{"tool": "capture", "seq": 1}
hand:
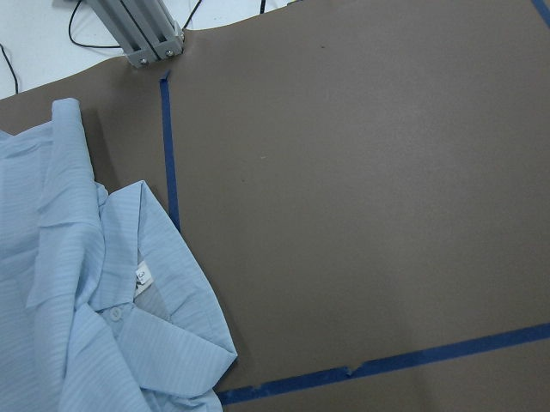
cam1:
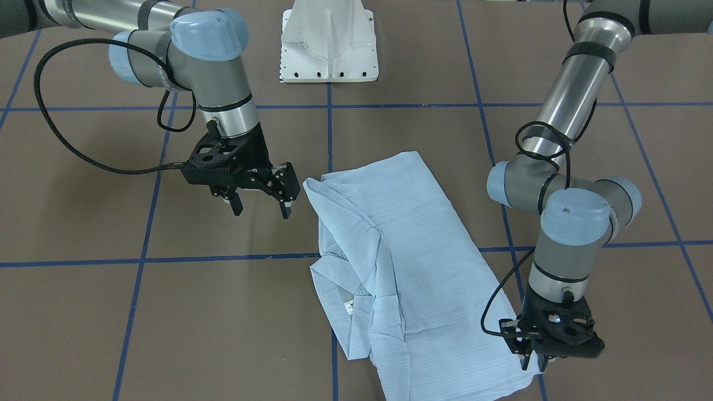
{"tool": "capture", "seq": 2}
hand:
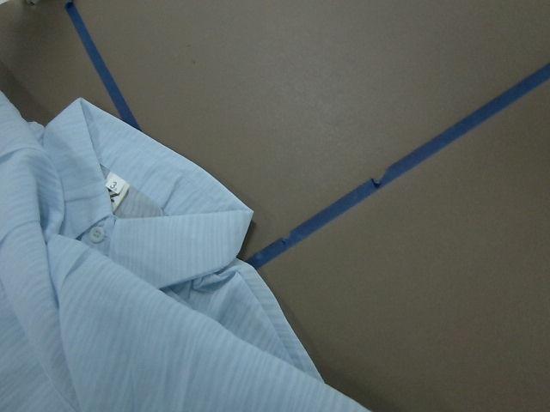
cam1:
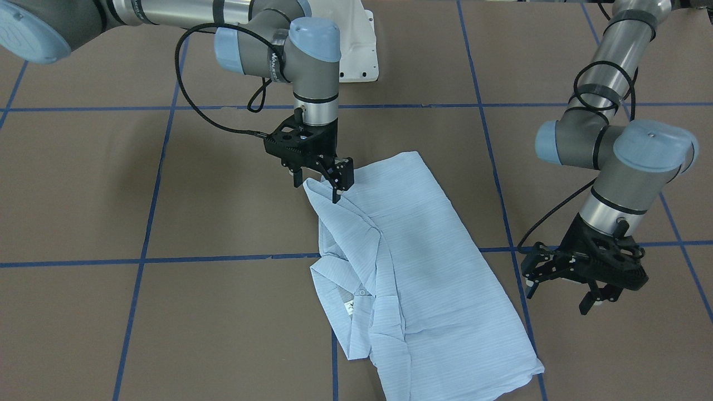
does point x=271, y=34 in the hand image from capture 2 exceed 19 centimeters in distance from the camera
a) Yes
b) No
a) Yes

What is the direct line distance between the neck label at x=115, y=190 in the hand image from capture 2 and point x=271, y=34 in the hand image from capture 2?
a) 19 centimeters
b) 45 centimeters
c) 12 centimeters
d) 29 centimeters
a) 19 centimeters

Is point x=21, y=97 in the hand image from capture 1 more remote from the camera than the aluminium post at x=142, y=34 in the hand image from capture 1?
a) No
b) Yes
b) Yes

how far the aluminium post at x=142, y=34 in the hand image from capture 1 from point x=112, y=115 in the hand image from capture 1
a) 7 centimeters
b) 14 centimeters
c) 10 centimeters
c) 10 centimeters

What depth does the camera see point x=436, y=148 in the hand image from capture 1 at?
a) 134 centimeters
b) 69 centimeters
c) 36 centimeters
c) 36 centimeters

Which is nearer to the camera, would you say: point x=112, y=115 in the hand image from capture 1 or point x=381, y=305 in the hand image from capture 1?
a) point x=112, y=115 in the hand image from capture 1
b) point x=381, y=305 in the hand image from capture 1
b) point x=381, y=305 in the hand image from capture 1

